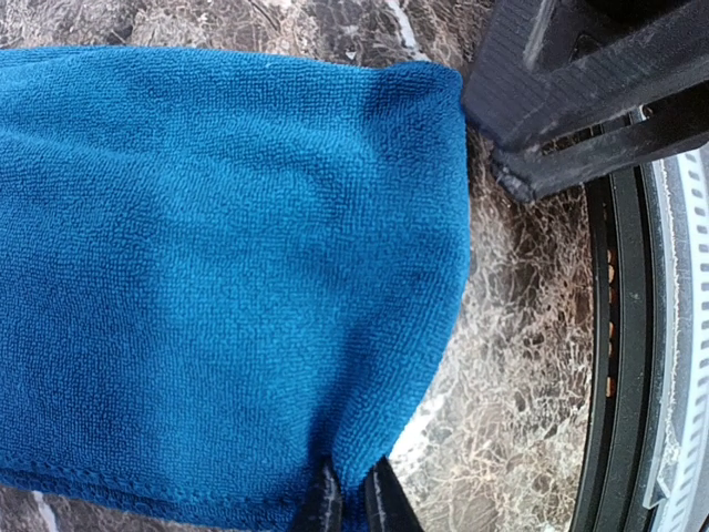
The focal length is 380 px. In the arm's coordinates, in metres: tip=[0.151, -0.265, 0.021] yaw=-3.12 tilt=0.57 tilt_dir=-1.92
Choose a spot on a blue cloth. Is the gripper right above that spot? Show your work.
Blue cloth: at (235, 238)
Where the gripper would land: (354, 468)
Error right in the image ≈ -0.030 m
Error up in the image ≈ 0.061 m
Image right, in the arm's axes = (cos(yaw), sin(yaw)) = (cos(-3.12), sin(-3.12)) = (-1.000, -0.022)
Image up, in the arm's axes = (-sin(yaw), cos(yaw)) = (0.022, -1.000)
Move = error right × image right + error up × image up = -0.030 × (-1.000, -0.022) + 0.061 × (0.022, -1.000) = (0.031, -0.060) m
New position = tip + move = (0.151, -0.265) + (0.031, -0.060) = (0.182, -0.325) m
Length of the move = √(0.031² + (-0.060)²) = 0.068 m
Lined up (within 0.02 m)? 0.068 ≥ 0.02, so no
